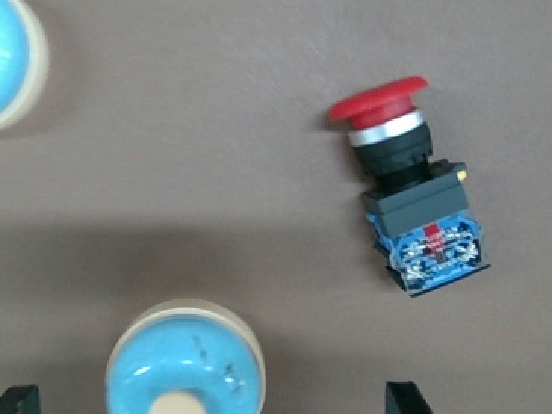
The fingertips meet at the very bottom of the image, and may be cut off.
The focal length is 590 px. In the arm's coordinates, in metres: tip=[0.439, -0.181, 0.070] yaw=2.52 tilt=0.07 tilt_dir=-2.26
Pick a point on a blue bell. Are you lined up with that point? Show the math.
Blue bell: at (183, 386)
Spot straight below the gripper: (220, 334)
Gap right in the image ~ -0.013 m
Gap up in the image ~ -0.015 m
Image right, in the arm's axes = (cos(yaw), sin(yaw)) = (cos(2.52), sin(2.52)) = (-0.813, 0.582)
Image up, in the arm's axes = (-sin(yaw), cos(yaw)) = (-0.582, -0.813)
Move = gap right * image right + gap up * image up = -0.013 * (-0.813, 0.582) + (-0.015) * (-0.582, -0.813) = (0.019, 0.005) m
Target = tip + move = (0.439, -0.181) + (0.019, 0.005) = (0.458, -0.176) m
Length of the move = sqrt(0.019**2 + 0.005**2) = 0.01965 m
Lined up (within 0.02 m)? 0.01965 < 0.02, so yes
